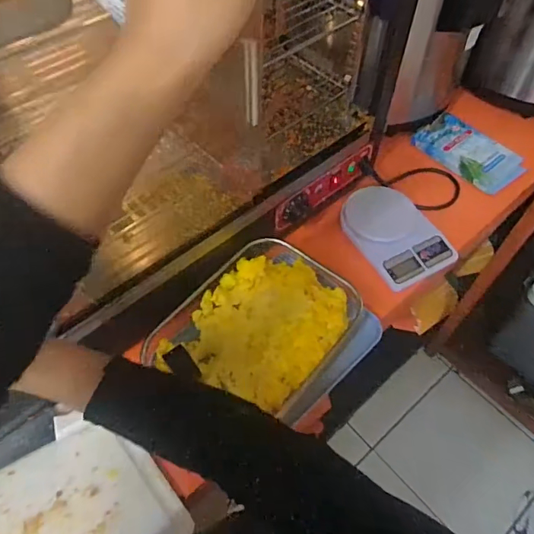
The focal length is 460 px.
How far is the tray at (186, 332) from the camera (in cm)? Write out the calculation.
Edge pixels: (171, 313), (330, 389)
Actual span ≈ 25.9 cm
Apparent span = √((330 - 171)² + (389 - 313)²) = 176 px
Depth = focal length · actual span / apparent span = 460 · 25.9 / 176 = 67.7 cm
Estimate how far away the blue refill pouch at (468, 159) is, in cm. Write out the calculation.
Edge pixels: (424, 126), (513, 181)
Actual span ≈ 20.9 cm
Apparent span = √((513 - 424)² + (181 - 126)²) = 105 px
Depth = focal length · actual span / apparent span = 460 · 20.9 / 105 = 91.6 cm
